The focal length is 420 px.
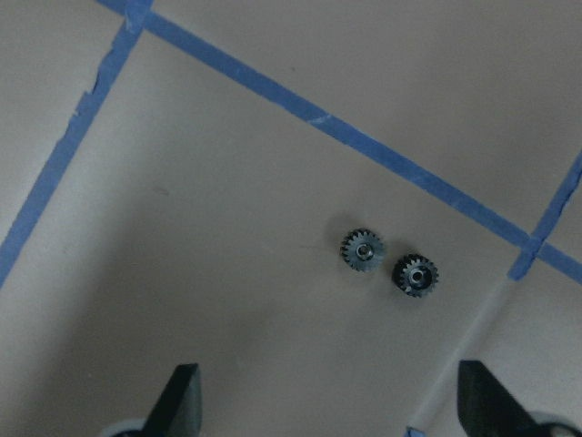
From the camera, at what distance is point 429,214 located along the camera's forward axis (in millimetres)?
229

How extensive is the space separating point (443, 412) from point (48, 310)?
0.223m

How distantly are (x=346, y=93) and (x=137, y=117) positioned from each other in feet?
0.349

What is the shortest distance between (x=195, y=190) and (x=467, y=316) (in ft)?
0.542

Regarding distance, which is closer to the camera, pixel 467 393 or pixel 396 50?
pixel 467 393

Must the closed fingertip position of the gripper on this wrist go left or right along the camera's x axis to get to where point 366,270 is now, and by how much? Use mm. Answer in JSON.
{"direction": "right", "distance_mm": 26}

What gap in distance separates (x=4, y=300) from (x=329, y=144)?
18.6 cm

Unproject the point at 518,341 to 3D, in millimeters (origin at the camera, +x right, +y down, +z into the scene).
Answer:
(129, 70, 241)

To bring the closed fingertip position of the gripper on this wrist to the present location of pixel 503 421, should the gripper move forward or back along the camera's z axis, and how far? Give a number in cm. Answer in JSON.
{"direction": "back", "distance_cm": 4.8}

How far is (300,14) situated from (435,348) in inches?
7.61

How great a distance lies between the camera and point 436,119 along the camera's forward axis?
0.224m

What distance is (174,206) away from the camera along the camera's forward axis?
21.7 centimetres

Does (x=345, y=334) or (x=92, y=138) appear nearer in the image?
(x=92, y=138)

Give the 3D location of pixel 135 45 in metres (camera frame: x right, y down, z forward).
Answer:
(-0.078, -0.086, 0.208)

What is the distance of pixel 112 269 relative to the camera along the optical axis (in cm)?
21.8

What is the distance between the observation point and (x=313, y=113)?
218 mm

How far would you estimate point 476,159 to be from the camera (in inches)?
8.97

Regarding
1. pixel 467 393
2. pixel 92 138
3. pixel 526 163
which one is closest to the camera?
pixel 467 393

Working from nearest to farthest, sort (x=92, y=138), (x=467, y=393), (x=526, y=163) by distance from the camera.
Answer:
(x=467, y=393), (x=92, y=138), (x=526, y=163)

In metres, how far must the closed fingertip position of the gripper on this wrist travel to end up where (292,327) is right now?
0.070

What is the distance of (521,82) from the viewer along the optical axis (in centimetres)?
22.6

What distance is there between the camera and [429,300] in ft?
0.769

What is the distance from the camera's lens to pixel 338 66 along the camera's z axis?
21.7 cm

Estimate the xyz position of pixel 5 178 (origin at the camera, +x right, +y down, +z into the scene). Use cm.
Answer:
(-14.3, -2.1, 20.9)

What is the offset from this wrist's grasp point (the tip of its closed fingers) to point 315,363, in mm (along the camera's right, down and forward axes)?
(-1, 22, 72)

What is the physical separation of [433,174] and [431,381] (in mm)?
117
